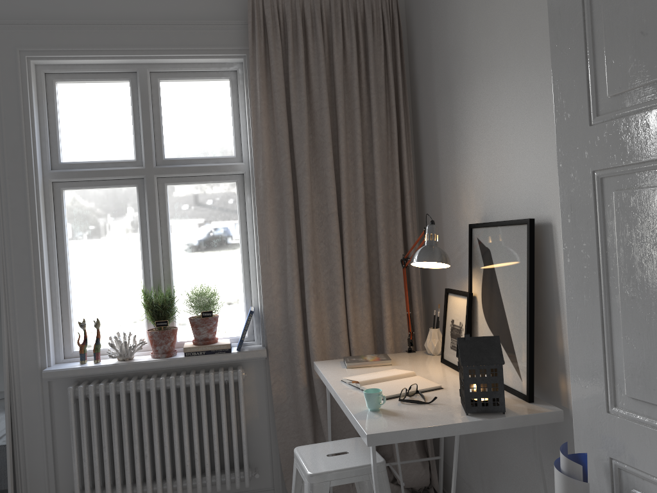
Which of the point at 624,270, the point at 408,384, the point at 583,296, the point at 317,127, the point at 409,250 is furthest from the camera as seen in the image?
the point at 317,127

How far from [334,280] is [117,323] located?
46.0 inches

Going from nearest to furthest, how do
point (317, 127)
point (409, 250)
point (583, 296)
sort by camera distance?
point (583, 296) → point (409, 250) → point (317, 127)

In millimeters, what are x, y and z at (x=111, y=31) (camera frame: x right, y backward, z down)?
(-1093, -2863, -1070)

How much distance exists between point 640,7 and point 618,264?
58cm

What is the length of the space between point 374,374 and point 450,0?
1.68 metres

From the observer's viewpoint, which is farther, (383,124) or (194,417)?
(383,124)

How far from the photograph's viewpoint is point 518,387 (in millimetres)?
1979

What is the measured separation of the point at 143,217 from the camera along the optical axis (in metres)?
3.00

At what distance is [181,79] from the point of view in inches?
120

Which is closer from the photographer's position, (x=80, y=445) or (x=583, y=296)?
(x=583, y=296)

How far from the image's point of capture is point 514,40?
2.02m

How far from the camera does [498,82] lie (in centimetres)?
215

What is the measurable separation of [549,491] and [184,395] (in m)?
1.70

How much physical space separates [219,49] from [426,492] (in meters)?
2.56

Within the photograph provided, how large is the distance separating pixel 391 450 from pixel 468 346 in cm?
137

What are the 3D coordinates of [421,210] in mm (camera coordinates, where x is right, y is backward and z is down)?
(507, -3111, -187)

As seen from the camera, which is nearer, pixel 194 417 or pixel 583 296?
pixel 583 296

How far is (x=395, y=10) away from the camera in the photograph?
3035 mm

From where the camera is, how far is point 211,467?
9.65 ft

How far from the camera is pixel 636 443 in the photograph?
1.34m

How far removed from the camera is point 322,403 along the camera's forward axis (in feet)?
9.39

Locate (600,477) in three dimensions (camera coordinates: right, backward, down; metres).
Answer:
(0.70, -1.46, 0.60)
